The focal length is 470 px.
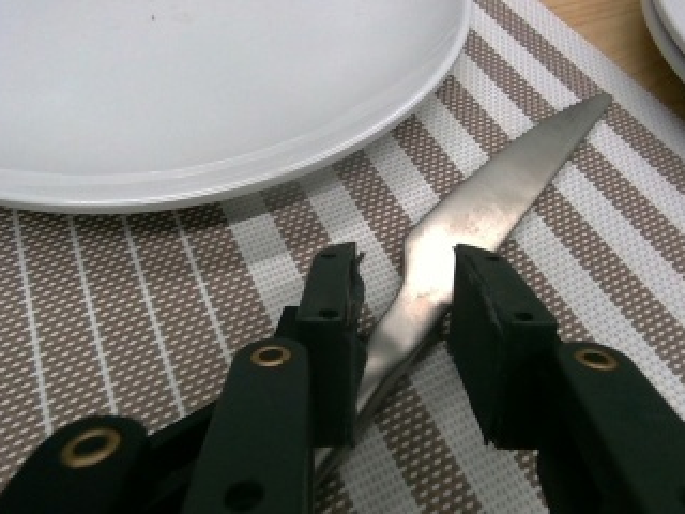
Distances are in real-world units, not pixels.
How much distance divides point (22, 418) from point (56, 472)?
62 millimetres

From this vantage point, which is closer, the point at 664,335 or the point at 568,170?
the point at 664,335

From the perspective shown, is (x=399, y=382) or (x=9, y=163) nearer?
(x=399, y=382)

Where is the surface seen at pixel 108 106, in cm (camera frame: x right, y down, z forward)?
(-7.1, -4.6, 14.4)

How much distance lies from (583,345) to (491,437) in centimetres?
2.1

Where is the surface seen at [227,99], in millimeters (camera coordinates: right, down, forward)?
(-36, -49, 147)

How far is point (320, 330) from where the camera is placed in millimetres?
71

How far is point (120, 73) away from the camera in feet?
0.50

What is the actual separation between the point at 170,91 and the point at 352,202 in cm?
7.0

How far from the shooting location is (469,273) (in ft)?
0.28

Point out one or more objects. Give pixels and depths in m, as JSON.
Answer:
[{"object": "knife", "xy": [486, 202], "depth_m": 0.113}]

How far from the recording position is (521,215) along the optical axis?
119 millimetres

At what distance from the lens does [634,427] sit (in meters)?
0.05

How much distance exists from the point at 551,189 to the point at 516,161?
0.01 m

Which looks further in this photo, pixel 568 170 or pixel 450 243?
pixel 568 170

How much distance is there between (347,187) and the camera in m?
0.13

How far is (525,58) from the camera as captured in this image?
168 millimetres

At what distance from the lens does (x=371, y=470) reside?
95 millimetres
